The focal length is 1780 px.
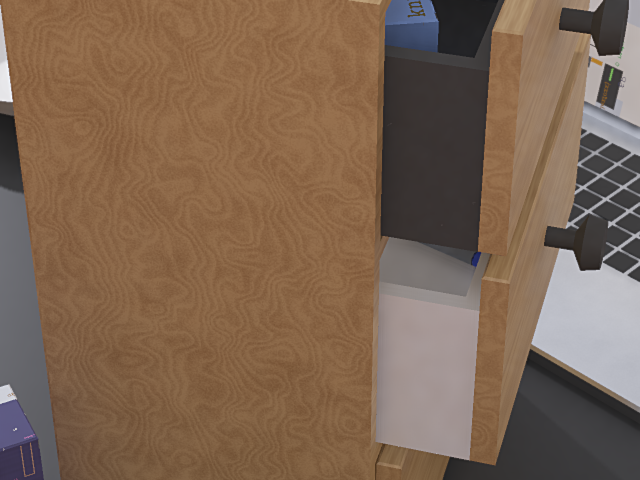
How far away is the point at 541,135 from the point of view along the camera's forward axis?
2.593 ft

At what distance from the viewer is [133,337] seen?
808 millimetres

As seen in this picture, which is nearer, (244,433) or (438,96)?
(438,96)

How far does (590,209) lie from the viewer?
1.169 metres

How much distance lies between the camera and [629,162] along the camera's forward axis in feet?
3.969

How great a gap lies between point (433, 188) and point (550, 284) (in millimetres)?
390

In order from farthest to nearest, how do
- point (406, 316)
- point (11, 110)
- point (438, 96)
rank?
1. point (11, 110)
2. point (406, 316)
3. point (438, 96)

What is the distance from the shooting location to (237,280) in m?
0.770

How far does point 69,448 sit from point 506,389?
0.712 feet

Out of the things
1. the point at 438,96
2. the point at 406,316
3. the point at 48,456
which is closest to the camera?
the point at 438,96

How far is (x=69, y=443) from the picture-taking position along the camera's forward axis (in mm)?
863

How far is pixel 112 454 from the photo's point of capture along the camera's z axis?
0.859 meters

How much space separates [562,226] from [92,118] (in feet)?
0.978

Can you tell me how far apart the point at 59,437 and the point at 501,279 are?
0.245 meters

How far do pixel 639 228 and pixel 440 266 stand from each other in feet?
0.876

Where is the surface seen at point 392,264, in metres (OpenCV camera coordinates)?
(0.038, 0.013, 0.928)

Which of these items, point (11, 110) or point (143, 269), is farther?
point (11, 110)

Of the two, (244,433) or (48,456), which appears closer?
(244,433)

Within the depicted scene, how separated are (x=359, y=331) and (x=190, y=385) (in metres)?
0.094

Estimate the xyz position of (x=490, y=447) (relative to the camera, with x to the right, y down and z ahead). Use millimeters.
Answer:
(77, 94, 805)

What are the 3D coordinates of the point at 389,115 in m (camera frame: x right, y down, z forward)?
(0.028, -0.050, 0.716)

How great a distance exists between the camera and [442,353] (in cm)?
78.3

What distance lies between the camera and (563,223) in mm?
937
